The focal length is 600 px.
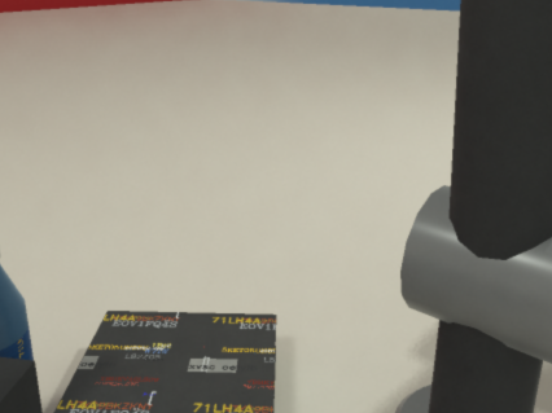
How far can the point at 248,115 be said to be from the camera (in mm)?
1294

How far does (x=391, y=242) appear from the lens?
28.36 inches

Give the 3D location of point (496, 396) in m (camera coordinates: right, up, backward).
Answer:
(0.124, -0.107, -0.343)

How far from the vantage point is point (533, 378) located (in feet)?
1.13

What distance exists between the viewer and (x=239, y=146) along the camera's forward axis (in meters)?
1.08

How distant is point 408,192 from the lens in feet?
2.88

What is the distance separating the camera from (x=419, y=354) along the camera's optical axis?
0.52 m

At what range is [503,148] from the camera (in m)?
0.28

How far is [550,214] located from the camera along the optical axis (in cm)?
29.6

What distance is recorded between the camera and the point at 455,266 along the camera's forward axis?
32.1 centimetres
